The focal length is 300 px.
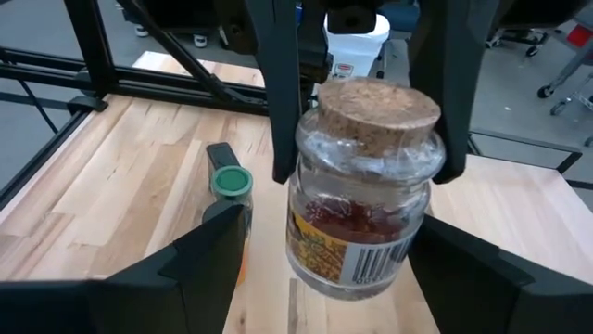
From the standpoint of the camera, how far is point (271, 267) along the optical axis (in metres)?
0.379

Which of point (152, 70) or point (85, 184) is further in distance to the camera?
point (152, 70)

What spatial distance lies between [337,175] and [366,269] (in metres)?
0.031

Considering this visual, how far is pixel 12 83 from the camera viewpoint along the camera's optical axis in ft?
5.665

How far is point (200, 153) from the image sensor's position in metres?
0.499

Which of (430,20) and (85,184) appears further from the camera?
(85,184)

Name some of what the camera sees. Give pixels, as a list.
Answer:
- small clear jar [360, 204]

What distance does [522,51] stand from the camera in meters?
3.715

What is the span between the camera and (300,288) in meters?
0.367

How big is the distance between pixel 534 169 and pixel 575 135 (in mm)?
2844

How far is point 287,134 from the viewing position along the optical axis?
0.083 m

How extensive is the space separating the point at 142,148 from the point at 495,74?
3.546 metres

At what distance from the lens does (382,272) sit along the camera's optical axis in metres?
0.086

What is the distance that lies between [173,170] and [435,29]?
0.443 metres

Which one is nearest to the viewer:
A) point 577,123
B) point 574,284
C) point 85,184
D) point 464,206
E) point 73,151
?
point 574,284

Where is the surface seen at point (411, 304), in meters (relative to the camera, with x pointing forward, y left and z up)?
(0.375, -0.144, -0.170)

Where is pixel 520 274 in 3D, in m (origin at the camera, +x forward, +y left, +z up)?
(0.062, -0.046, -0.022)

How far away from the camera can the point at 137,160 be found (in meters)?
0.466
